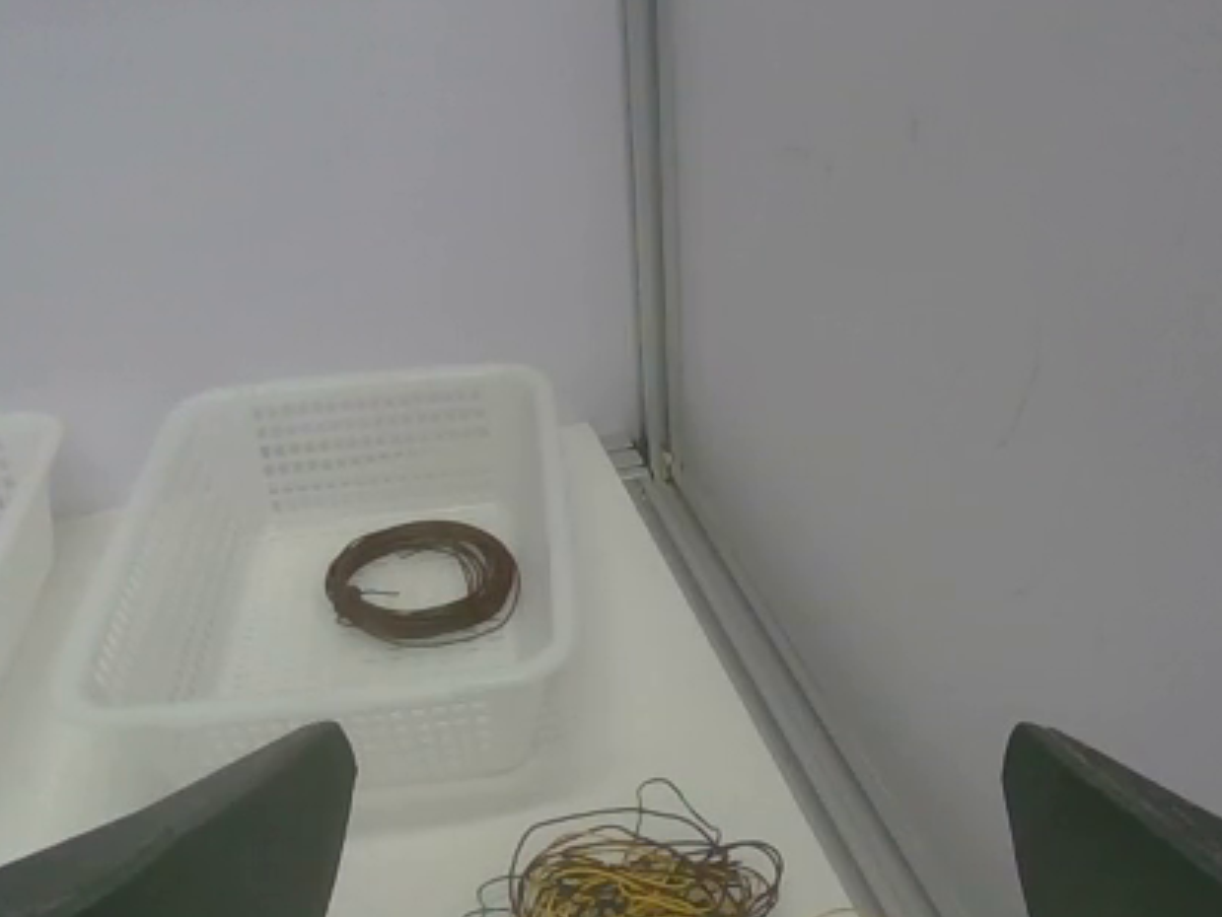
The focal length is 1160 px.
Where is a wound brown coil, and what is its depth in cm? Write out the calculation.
Location: (489, 569)
Endpoints: (326, 584), (519, 584)
Span in pixels = 519 - 326 = 193 px
Actual span: about 13.0 cm
Distance from the camera = focal length * actual span / span in pixels = 1160 * 13.0 / 193 = 78.1 cm
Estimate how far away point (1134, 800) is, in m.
0.111
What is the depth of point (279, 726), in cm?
57.2
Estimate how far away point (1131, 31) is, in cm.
37.9
